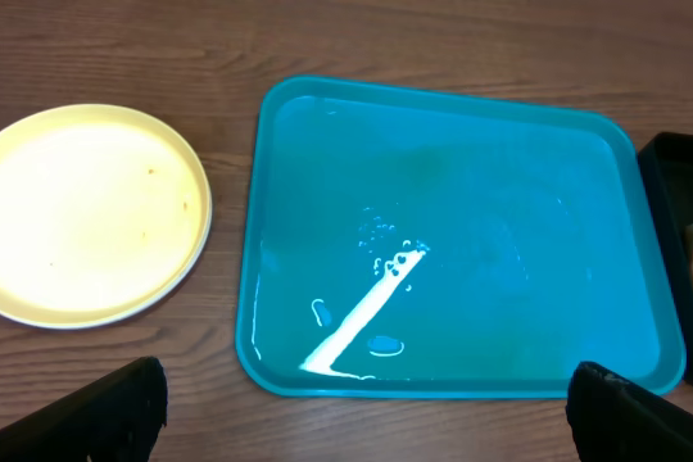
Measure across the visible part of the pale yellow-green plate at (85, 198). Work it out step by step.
True span ≈ 18.2 cm
Edges: (83, 105), (83, 326)
Apparent span = 326 - 105 = 221 px
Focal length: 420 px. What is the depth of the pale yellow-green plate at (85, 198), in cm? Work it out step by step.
Depth = focal length × true span / apparent span = 420 × 18.2 / 221 = 34.6 cm
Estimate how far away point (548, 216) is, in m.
0.430
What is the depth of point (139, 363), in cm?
8.6
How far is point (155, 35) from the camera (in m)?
0.425
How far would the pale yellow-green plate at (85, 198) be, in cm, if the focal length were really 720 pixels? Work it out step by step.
Depth = focal length × true span / apparent span = 720 × 18.2 / 221 = 59.3 cm
